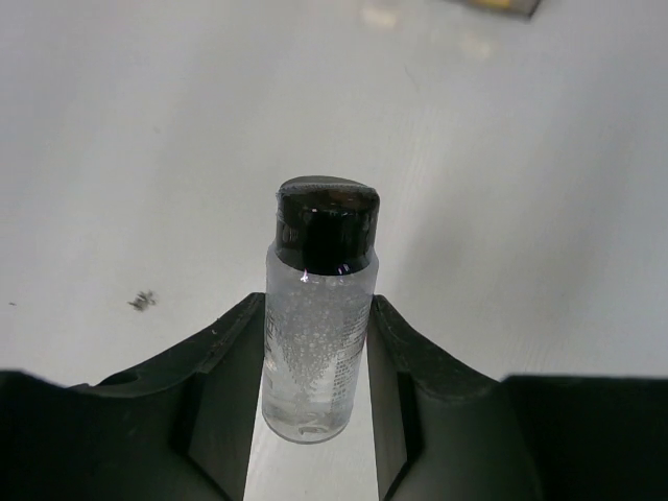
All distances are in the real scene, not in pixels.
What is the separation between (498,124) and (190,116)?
239 millimetres

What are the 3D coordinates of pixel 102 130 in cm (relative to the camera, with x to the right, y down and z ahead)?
(-19.0, -10.5, 33.8)

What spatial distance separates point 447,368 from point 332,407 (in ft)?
0.21

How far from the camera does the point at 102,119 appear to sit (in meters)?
0.34

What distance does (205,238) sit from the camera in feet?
1.04

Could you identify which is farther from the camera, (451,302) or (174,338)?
(174,338)

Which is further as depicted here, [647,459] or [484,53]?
[484,53]

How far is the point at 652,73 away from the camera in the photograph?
0.29 m

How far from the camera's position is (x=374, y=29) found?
0.32 meters

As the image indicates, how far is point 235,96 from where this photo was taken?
1.068 feet

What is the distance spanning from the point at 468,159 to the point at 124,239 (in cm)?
27.4

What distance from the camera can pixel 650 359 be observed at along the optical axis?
27.0 centimetres

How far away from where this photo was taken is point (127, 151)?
0.33 meters

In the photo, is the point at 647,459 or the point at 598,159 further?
the point at 598,159

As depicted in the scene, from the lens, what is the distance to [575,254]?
28.2 cm

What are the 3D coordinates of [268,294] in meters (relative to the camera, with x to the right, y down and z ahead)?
(-0.019, 0.012, 0.124)

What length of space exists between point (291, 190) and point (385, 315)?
0.147 ft

